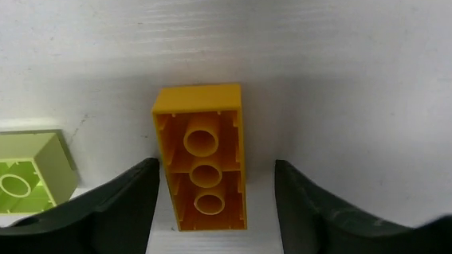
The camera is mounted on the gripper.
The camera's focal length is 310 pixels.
Suppose two grippers wait at opposite side edges of the image. Which one, right or left, has the longer reach to the one-stud lime brick @ (26, 175)?
A. right B. left
=> A
If a scanner bar swept this photo starting at its right side, which would it pass over sooner, the yellow toy block @ (196, 118) or the one-stud lime brick @ (26, 175)?
A. the one-stud lime brick B. the yellow toy block
=> B
